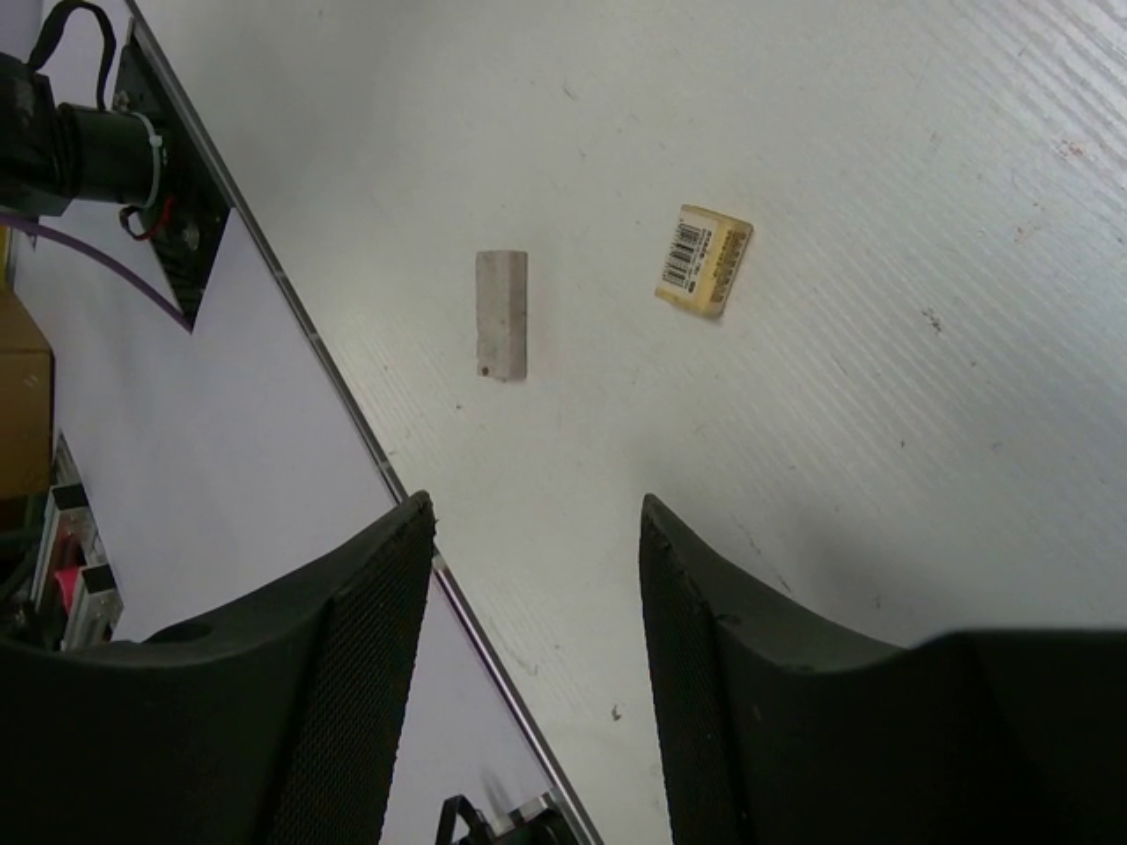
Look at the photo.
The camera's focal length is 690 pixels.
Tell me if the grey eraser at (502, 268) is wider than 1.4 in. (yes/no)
No
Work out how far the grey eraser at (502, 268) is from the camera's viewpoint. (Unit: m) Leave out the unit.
0.290
